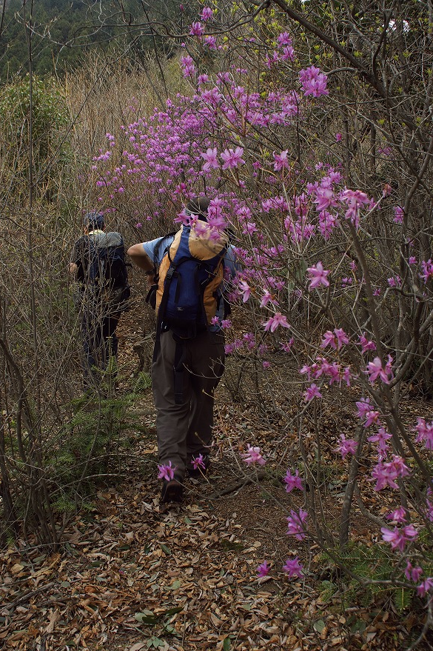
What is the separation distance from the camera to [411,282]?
2.02m

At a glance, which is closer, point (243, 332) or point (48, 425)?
point (48, 425)

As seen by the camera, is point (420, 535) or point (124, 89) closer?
point (420, 535)

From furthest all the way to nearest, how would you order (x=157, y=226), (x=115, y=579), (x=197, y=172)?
(x=157, y=226) > (x=197, y=172) > (x=115, y=579)

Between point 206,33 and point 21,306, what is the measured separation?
2076 mm

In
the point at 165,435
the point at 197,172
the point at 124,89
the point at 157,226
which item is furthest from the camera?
the point at 124,89

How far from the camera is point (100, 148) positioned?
31.5 feet

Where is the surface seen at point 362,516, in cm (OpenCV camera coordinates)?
(87, 114, 361)

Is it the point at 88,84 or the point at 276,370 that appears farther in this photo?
the point at 88,84

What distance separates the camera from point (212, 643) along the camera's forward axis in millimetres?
2881

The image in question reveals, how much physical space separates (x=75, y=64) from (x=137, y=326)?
11889mm

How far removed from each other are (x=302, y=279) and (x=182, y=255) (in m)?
1.41

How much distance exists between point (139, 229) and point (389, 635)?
6973mm

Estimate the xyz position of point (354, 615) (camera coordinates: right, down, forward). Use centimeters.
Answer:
(64, 134, 280)

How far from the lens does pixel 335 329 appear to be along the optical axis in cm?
202

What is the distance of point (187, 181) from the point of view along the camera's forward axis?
25.7 feet

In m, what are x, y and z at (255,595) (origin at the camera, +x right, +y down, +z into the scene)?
(0.20, 1.40, 3.15)

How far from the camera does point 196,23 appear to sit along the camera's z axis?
11.0ft

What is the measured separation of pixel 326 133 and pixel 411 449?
2.50 metres

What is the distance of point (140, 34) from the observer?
250 centimetres

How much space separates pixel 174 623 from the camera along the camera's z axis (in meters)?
3.04

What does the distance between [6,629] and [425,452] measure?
268cm

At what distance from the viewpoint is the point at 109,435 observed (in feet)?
13.6
